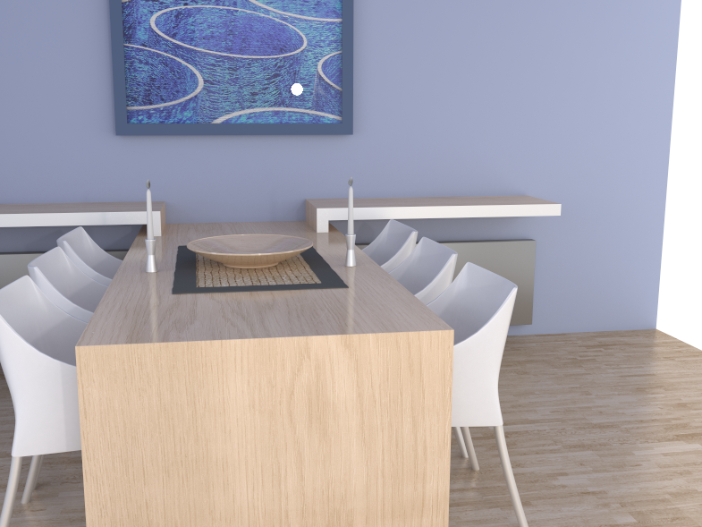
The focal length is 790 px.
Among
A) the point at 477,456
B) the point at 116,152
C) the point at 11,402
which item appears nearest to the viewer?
the point at 477,456

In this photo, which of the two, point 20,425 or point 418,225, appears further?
point 418,225

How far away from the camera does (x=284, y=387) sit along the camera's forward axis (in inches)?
83.8

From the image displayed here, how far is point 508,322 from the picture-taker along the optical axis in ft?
7.90

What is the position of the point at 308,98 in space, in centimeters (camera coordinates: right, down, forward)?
(-23, -88, 424)

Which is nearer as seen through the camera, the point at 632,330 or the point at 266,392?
the point at 266,392

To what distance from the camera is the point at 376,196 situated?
176 inches

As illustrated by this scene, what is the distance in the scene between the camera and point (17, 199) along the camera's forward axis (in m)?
4.13

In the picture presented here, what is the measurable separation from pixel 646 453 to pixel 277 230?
2.01 meters

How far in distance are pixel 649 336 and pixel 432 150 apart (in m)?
1.73

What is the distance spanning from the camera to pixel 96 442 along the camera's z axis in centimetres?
206

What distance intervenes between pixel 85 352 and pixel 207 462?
44 centimetres

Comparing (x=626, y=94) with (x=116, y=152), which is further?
(x=626, y=94)

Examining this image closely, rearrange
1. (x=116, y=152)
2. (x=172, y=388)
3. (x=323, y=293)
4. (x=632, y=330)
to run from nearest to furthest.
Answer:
(x=172, y=388) → (x=323, y=293) → (x=116, y=152) → (x=632, y=330)

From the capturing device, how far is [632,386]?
3882 millimetres

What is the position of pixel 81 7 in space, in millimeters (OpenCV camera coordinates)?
(-1372, -1304, 4017)

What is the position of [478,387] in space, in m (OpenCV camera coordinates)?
(0.39, 0.38, 2.40)

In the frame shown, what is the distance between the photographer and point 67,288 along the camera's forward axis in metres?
3.09

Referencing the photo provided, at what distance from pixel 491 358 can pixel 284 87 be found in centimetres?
232

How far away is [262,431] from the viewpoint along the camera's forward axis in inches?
84.3

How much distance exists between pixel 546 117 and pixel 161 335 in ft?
10.2

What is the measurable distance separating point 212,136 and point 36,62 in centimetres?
96

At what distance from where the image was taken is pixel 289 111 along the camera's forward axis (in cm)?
423
